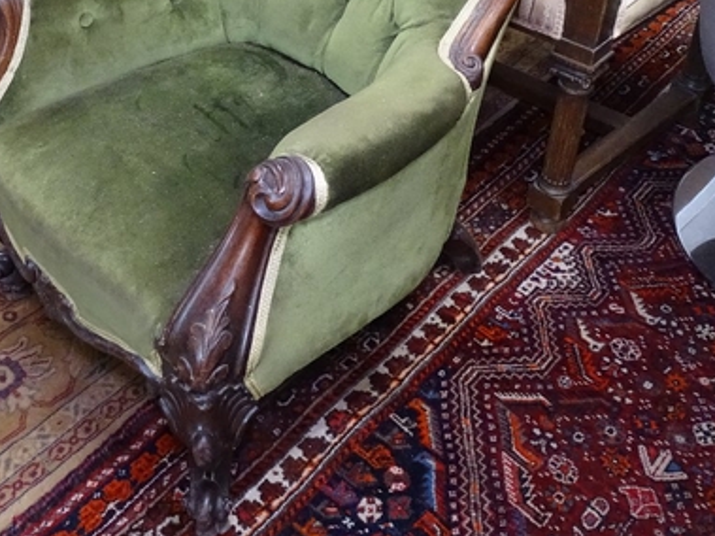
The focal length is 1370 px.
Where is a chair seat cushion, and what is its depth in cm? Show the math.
Location: (144, 178)
Edges: (34, 261), (291, 61)
Apparent size = sqrt((291 - 34)^2 + (261 - 61)^2) = 326 px
Real size: about 44.8 cm
Depth = focal length * real size / apparent size = 1370 * 44.8 / 326 = 188.3 cm
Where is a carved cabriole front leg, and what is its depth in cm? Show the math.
Location: (227, 335)
Edges: (200, 535), (272, 161)
Apparent size = sqrt((272 - 200)^2 + (535 - 161)^2) = 381 px
Real size: about 46.8 cm
Depth = focal length * real size / apparent size = 1370 * 46.8 / 381 = 168.3 cm
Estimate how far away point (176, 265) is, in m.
1.753
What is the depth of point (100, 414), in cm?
204.4
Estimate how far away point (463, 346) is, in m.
2.128
